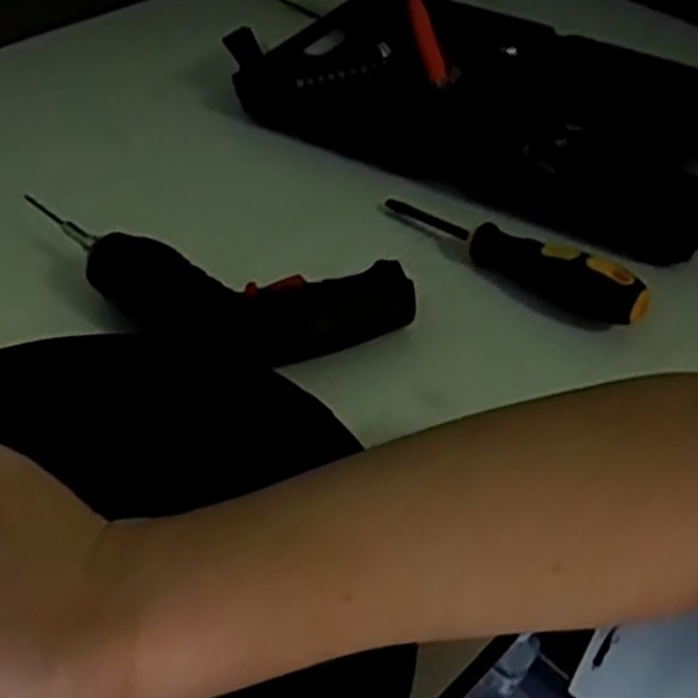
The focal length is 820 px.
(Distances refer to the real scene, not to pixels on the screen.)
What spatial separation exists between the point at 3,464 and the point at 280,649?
0.098 metres

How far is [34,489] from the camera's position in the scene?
9.74 inches

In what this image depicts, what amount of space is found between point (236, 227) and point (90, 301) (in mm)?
116

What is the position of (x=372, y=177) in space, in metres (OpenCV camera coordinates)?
(0.016, -0.115, 0.550)

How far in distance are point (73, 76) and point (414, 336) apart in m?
0.433

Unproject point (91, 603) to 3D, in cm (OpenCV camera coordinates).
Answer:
(-7.0, 6.9, 22.4)

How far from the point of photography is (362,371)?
433 mm

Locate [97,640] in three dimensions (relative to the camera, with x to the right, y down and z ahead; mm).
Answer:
(-67, 78, 220)

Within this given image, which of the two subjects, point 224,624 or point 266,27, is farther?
point 266,27

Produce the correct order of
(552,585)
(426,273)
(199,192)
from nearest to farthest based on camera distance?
(552,585) → (426,273) → (199,192)

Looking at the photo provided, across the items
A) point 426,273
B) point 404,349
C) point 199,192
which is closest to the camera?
point 404,349

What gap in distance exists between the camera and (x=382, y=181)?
0.546m

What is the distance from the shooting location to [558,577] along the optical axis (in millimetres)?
240

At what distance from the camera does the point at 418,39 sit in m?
0.641

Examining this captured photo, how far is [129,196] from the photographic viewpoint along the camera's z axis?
55.6 centimetres

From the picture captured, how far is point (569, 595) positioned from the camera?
0.804 ft

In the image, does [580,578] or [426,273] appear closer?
[580,578]

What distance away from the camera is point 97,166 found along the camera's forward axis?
1.901 ft

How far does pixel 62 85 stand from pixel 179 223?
234 mm

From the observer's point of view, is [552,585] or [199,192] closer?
[552,585]

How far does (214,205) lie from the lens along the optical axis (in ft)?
1.803

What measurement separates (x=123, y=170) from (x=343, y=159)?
0.501 ft

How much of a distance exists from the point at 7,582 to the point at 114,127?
47.2cm
